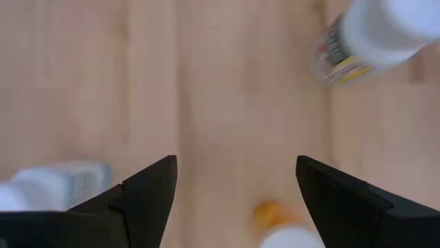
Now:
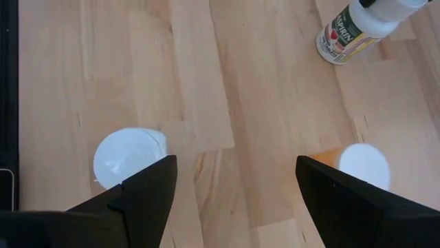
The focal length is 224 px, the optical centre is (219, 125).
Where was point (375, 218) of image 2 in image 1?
on the gripper
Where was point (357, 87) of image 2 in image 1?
[357, 119]
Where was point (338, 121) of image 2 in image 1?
hidden
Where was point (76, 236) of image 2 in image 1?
on the gripper
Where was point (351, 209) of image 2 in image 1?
on the gripper
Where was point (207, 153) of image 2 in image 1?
hidden
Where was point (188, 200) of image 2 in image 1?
hidden
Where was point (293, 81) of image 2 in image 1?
[266, 105]
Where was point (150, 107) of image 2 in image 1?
[96, 125]
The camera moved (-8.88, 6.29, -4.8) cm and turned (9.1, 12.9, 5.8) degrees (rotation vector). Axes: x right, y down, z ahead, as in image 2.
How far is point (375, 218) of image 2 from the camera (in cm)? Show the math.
Match in image 1: it moves with the camera, so can't triangulate
Depth by eye ≈ 6.1 cm
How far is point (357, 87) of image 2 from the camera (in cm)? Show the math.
Match in image 1: (357, 119)
Lens distortion: small
Without the rotation = (357, 119) rotated by (-9.1, -12.9, -5.8) degrees = (296, 143)
Parallax in x = 296 - 357 = -61 px
Pixels from centre = 296 - 219 = 77 px
Depth = (focal length · move right - pixels from centre · move ahead) / parallax = (224 · (-8.88) - 77 · (-4.8)) / (-61) = (-1989.12 - (-369.6)) / (-61) = -1619.52 / (-61) = 26.5 cm
